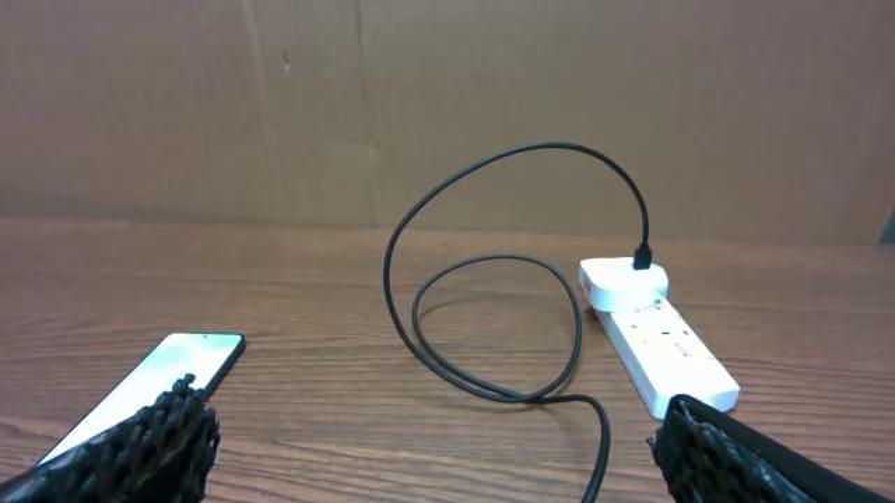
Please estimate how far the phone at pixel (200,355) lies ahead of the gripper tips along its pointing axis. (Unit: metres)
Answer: about 0.238 m
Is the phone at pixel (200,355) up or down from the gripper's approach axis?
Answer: down
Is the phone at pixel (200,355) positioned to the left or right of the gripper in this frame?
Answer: left
